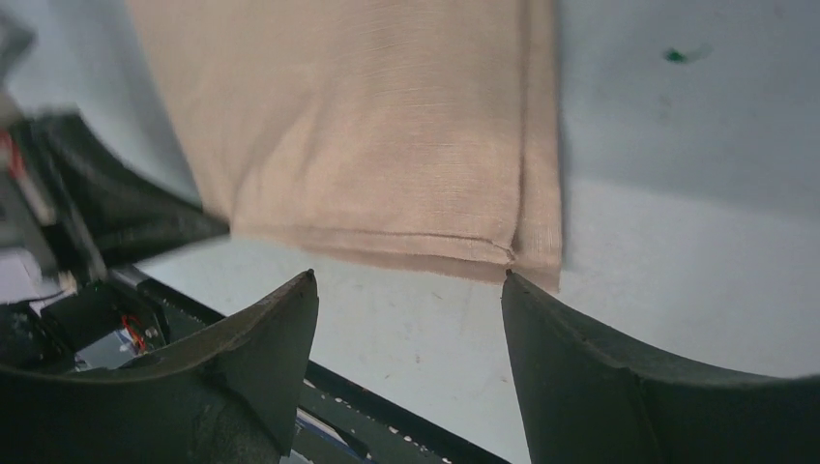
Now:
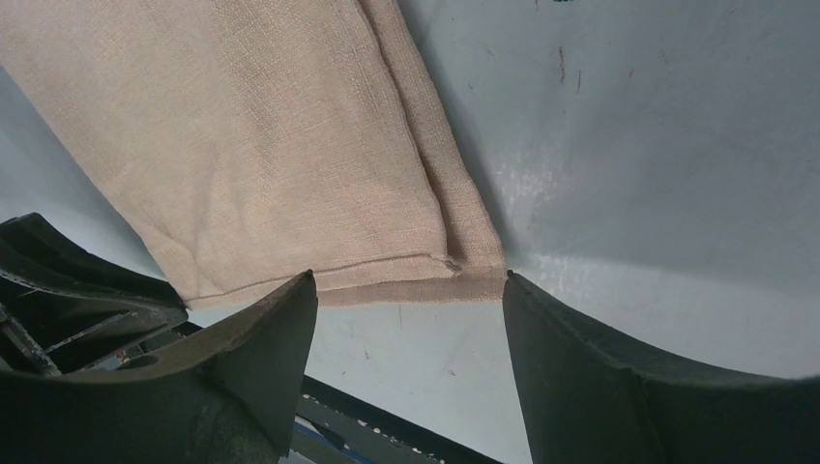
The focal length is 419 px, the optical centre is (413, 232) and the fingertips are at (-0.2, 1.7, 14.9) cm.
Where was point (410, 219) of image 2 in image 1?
[484, 207]
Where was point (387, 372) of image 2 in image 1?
[434, 377]
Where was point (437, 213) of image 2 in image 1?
[516, 208]
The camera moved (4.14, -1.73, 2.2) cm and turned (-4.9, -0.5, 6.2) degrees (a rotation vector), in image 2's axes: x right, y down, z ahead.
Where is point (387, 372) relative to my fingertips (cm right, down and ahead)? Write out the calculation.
Match in image 1: (434, 377)
Lens distortion: small
Corrected for the turn = (434, 377) rotated by (4.9, 0.5, -6.2) degrees = (450, 335)
Parallax in x = 450 - 387 = 63 px
Pixels from centre = 450 - 413 = 37 px
Depth = (focal length * move right - pixels from centre * move ahead) / parallax = (419 * 4.14 - 37 * 2.2) / 63 = (1734.66 - 81.4) / 63 = 1653.26 / 63 = 26.2 cm
Right of the camera = (x - centre x) * depth / focal length = (387 - 413) * 26.2 / 419 = -1.6 cm
Down from the camera = (y - centre y) * depth / focal length = (372 - 232) * 26.2 / 419 = 8.8 cm
Offset = (right, down, depth) - fingertips = (-1.6, 8.8, 26.2) - (-0.2, 1.7, 14.9) = (-1.4, 7.1, 11.3) cm
Would the fingertips close on that exact spot? no
